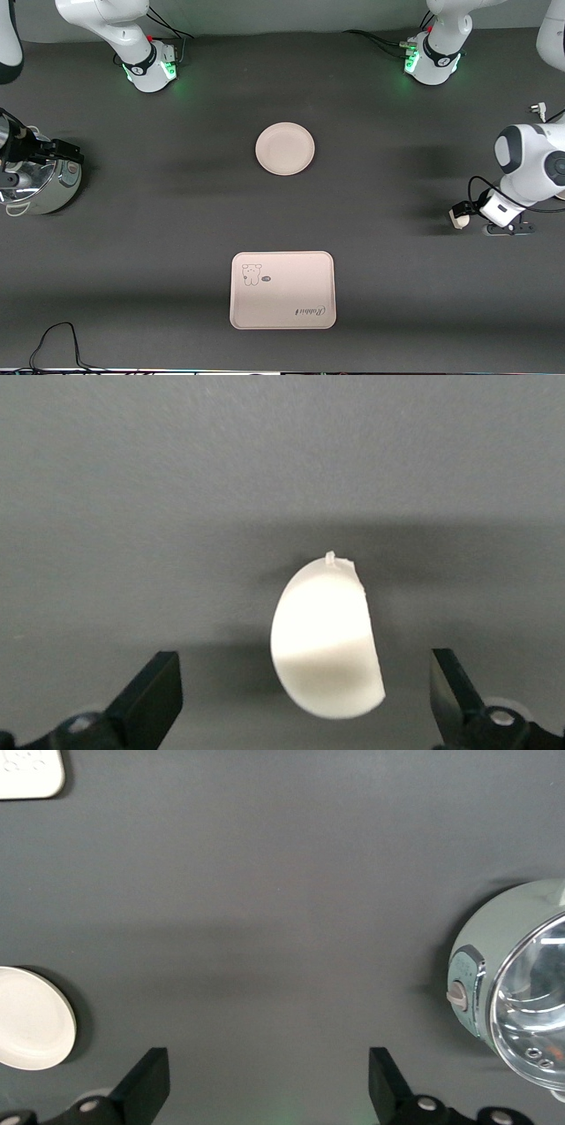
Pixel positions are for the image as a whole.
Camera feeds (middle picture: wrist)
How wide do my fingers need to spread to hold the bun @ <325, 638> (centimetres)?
About 4.0 centimetres.

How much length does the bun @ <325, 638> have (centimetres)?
About 6.3 centimetres.

